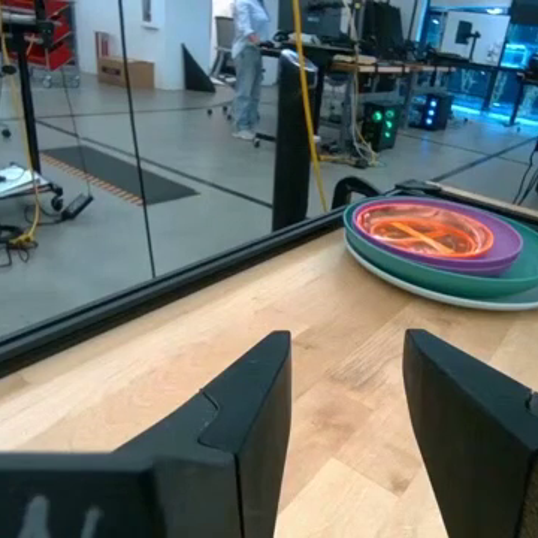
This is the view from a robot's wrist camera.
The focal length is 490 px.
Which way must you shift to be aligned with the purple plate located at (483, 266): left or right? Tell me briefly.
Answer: Right, judging by the image.
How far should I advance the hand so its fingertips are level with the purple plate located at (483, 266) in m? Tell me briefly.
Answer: 0.370 m.
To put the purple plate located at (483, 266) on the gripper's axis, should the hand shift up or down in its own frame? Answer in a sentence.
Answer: Move down.
